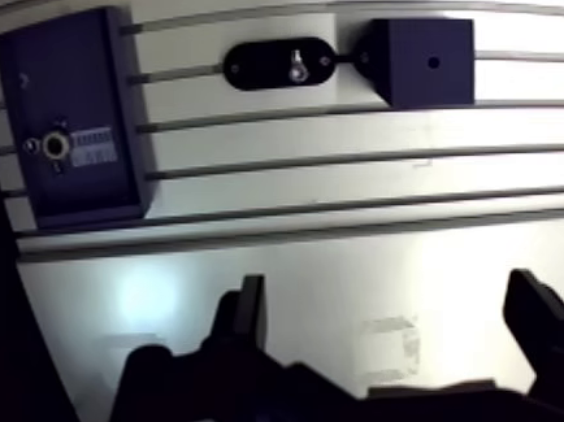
The overall length of the black oval holder plate at (259,61) works out to 10.4 centimetres.
Looking through the camera, the black oval holder plate at (259,61) is about 43.6 centimetres away.
From where the picture was taken, the black block at (413,51) is about 38.0 centimetres away.
